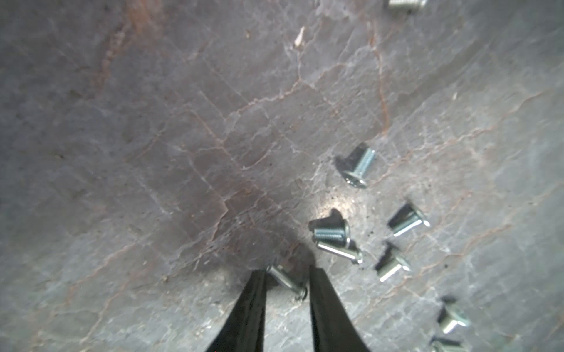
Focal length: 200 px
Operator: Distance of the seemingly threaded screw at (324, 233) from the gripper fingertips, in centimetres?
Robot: around 3.1 centimetres
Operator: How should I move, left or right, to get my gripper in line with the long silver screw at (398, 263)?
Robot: right
